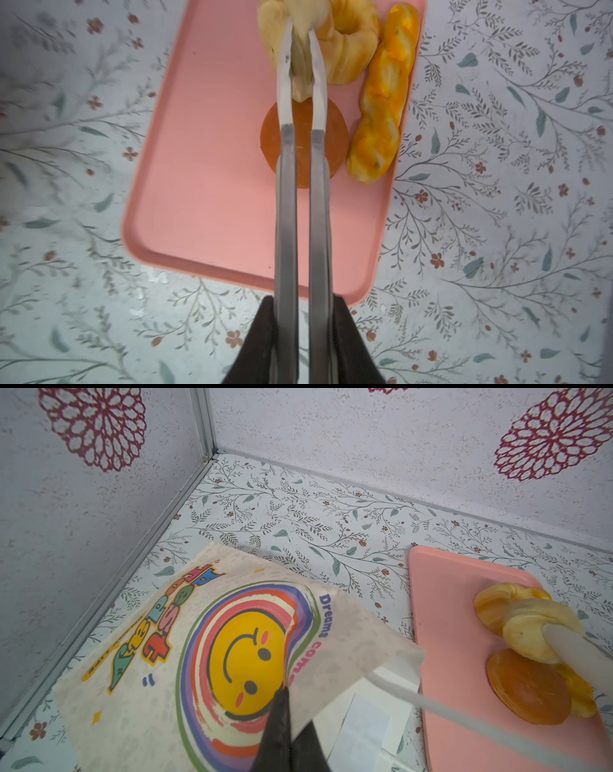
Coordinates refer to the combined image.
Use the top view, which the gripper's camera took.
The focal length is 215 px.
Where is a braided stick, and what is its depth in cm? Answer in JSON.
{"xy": [384, 110], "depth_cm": 23.4}
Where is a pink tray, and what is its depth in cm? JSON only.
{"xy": [205, 166], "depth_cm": 23.4}
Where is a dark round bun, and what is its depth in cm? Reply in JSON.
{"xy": [336, 132], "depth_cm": 21.1}
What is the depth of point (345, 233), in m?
0.249
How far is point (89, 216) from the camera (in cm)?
22.0
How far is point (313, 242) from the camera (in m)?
0.082
